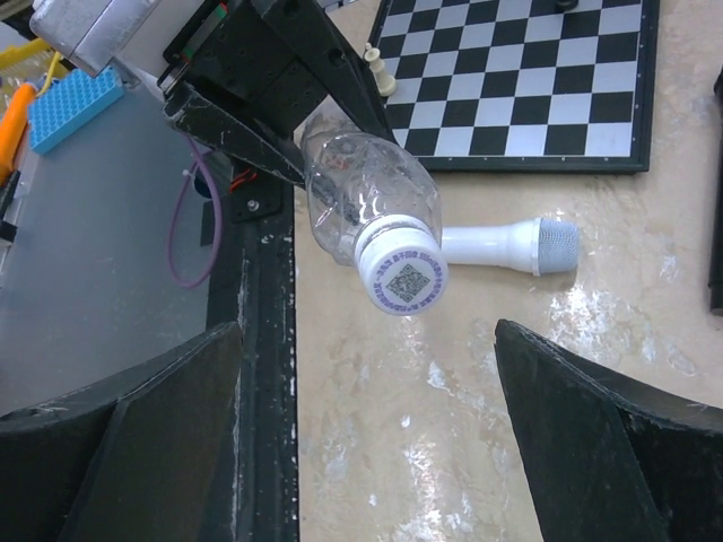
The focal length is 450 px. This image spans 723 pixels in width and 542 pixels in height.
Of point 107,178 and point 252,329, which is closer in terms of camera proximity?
point 252,329

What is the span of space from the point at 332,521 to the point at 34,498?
366mm

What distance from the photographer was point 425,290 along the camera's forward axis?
5.95 inches

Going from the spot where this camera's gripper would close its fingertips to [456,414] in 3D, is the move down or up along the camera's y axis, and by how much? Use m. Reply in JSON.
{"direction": "down", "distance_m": 0.098}

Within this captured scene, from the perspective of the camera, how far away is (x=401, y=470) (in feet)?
1.229

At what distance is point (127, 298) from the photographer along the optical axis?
561 mm

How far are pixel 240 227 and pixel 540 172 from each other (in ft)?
1.119

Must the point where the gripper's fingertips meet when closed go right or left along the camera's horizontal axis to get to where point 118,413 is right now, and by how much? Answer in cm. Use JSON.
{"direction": "left", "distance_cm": 4.4}

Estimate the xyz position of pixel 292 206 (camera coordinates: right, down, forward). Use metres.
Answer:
(-0.092, -0.085, 0.524)

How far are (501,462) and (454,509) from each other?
0.172 feet

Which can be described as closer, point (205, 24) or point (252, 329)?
point (205, 24)

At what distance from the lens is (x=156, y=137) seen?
66.6 cm

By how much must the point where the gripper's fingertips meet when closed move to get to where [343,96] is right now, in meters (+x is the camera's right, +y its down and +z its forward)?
(-0.012, -0.109, 0.074)

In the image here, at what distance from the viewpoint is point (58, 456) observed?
6.3cm

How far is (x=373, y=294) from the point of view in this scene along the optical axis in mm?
149

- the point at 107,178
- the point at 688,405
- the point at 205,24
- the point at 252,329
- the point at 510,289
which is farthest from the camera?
the point at 107,178

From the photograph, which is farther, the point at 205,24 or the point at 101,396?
the point at 205,24

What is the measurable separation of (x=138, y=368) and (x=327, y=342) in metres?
0.346

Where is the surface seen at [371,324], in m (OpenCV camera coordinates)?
(0.001, 0.046, 0.434)

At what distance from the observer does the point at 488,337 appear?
0.389m

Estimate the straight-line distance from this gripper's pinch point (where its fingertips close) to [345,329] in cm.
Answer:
29.6

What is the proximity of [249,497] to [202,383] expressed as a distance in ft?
1.140

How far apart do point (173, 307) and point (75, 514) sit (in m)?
0.495

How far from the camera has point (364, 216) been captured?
177mm

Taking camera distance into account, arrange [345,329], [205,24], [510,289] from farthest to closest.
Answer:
1. [345,329]
2. [510,289]
3. [205,24]

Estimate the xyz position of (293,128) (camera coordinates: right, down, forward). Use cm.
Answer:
(-4.9, -9.4, 27.9)

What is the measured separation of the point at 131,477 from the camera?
82 millimetres
